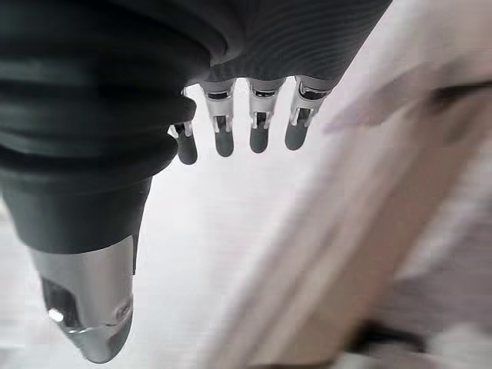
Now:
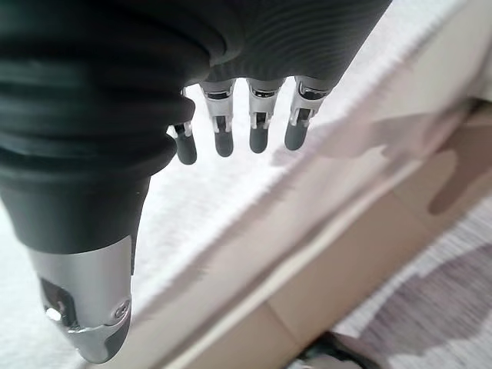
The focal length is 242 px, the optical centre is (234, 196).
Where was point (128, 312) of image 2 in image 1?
on the gripper
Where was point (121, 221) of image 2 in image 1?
on the gripper
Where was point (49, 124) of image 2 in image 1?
on the gripper
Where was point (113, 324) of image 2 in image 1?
on the gripper
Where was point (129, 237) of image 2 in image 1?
on the gripper
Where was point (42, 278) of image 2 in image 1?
on the gripper
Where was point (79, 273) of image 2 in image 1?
on the gripper
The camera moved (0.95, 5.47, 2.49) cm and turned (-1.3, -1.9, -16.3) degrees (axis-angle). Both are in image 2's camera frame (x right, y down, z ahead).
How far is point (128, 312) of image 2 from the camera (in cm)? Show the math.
In image 1: it moves with the camera, so can't triangulate
Depth by eye ≈ 8.0 cm
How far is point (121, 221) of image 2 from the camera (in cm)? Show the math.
In image 1: it moves with the camera, so can't triangulate
Depth by eye ≈ 6.1 cm
